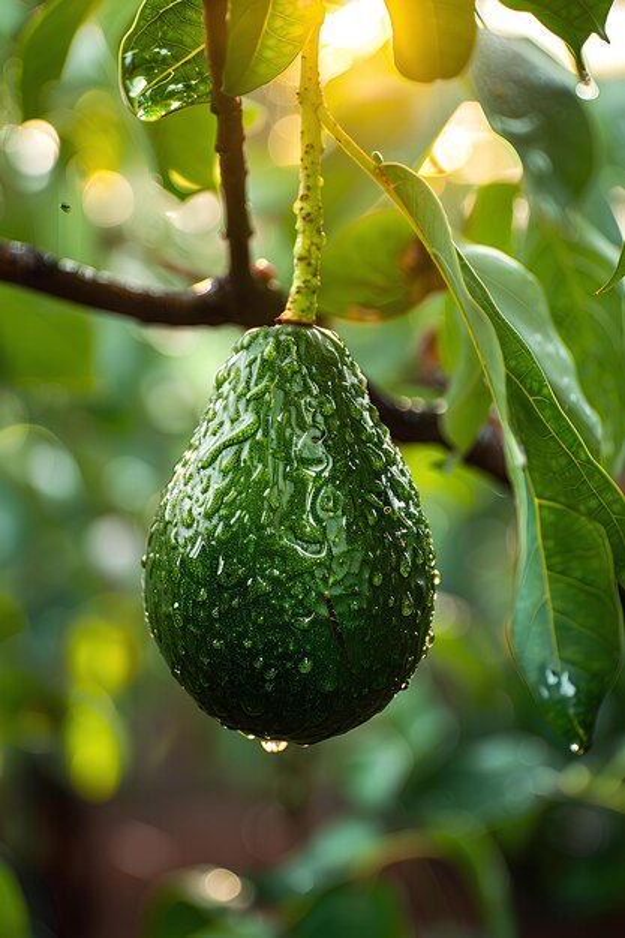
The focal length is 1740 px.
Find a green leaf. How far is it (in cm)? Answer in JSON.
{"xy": [537, 333], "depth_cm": 45.6}
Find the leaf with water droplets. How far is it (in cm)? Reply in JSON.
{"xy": [537, 116], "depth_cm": 49.1}
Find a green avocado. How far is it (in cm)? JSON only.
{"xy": [290, 547], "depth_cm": 41.2}
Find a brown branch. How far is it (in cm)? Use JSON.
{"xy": [432, 433], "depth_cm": 55.0}
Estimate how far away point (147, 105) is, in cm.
40.3
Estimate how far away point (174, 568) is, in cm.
42.3
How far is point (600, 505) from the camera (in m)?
0.397
